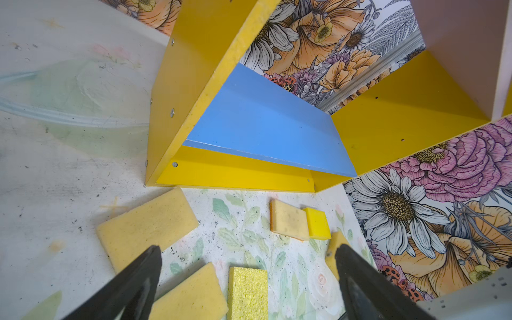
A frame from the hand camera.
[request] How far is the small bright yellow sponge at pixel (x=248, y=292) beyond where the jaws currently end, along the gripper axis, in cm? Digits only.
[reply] 11.3
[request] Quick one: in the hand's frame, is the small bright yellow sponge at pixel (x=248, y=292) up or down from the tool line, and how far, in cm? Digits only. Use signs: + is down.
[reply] 24.5
